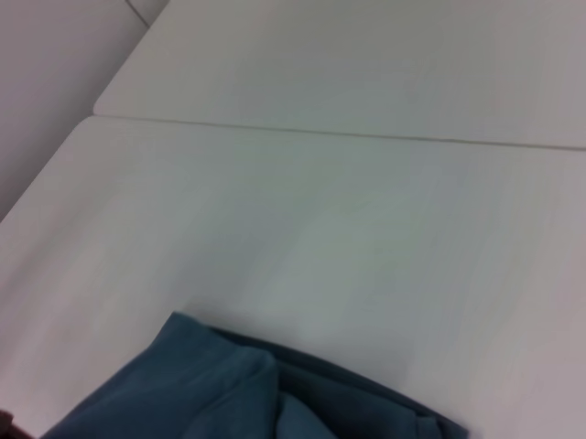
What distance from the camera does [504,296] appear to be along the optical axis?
0.37m

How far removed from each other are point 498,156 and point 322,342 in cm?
19.7

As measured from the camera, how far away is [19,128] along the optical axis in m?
0.84

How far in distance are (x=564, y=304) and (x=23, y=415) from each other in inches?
19.28

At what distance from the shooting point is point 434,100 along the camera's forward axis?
50.4 cm

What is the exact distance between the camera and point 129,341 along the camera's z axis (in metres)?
0.52

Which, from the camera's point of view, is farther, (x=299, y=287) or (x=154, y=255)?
(x=154, y=255)

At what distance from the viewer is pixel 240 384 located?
15.92 inches

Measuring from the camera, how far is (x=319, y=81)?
0.60 meters

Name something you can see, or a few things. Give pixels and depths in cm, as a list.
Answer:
- shirt (230, 393): 40.3 cm
- tabletop (367, 210): 46.8 cm

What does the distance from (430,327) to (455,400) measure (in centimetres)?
5.1

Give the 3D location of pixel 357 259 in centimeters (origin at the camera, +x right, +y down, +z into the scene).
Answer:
(4.7, 3.0, 44.3)

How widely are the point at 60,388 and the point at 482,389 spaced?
15.52 inches

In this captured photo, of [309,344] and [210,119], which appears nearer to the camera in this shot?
[309,344]

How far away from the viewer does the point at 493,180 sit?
42.3cm

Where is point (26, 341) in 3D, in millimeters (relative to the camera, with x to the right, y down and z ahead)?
(-295, 129, 606)

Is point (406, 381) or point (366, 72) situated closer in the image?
point (406, 381)

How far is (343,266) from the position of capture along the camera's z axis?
0.45 m
